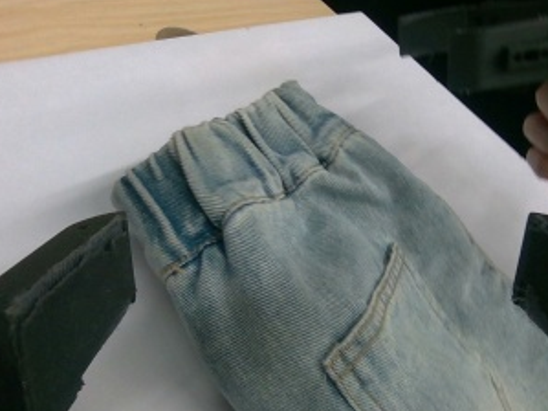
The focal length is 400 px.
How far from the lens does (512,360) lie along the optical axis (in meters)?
0.233

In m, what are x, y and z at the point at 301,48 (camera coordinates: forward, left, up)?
(0.369, -0.026, 0.147)

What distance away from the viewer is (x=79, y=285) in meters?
0.068

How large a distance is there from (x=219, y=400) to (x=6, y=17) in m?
0.289

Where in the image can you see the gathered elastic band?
[253,153]

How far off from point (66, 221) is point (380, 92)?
0.300m

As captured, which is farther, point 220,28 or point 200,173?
point 220,28

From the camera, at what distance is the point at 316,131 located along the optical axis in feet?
0.646

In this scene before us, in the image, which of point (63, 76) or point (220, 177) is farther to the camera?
point (63, 76)

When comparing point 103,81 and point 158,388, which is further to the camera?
point 103,81

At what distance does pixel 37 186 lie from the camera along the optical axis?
0.194 metres

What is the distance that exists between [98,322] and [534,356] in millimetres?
263

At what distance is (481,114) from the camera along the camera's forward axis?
1.475ft

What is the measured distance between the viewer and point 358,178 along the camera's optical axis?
203mm

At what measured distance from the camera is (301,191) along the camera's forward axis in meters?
0.190

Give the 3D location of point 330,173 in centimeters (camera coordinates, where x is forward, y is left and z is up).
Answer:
(19.7, -2.8, 1.6)

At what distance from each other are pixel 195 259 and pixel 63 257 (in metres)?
0.098

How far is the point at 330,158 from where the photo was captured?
0.640 ft
